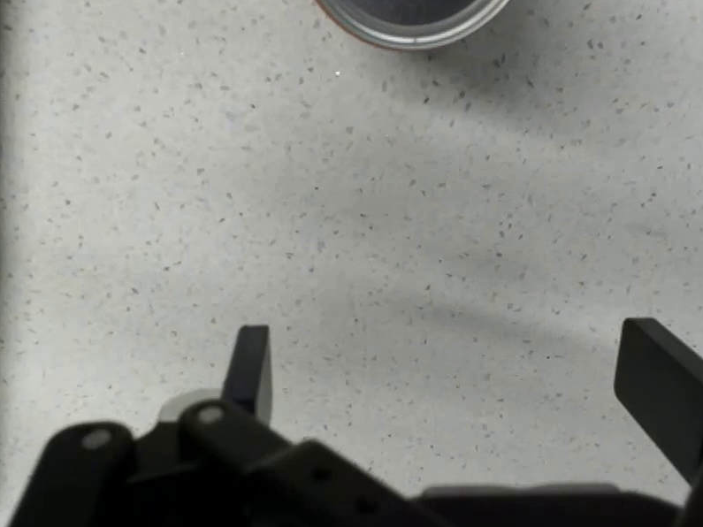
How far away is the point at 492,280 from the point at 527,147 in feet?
0.20

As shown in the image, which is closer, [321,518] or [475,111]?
[321,518]

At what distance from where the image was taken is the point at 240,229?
0.28 m

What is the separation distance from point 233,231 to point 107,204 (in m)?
0.06

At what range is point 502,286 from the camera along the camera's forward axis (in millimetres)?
297

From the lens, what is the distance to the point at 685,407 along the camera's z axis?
132mm

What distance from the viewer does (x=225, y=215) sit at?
0.28 metres

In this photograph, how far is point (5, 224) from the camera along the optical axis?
0.931 feet

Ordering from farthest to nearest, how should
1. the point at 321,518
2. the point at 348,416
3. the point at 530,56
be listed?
the point at 348,416
the point at 530,56
the point at 321,518

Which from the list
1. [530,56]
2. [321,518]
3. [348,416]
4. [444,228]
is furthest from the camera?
[348,416]

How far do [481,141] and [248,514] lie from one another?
0.20 metres

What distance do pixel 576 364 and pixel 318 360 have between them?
0.408ft

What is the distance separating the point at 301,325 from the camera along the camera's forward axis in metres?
0.31

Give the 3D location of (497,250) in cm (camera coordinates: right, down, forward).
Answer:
(6.4, -0.6, 29.0)

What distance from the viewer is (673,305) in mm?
302

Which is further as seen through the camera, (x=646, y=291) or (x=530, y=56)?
(x=646, y=291)

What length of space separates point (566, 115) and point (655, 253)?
0.08m

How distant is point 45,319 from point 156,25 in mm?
151

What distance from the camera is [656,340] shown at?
5.66 inches

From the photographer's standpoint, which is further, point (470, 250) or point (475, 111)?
point (470, 250)

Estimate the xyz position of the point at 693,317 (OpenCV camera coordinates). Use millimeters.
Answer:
(157, 25, 305)

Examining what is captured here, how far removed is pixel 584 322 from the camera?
1.003 feet

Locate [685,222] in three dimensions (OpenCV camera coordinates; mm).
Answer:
(143, -18, 284)
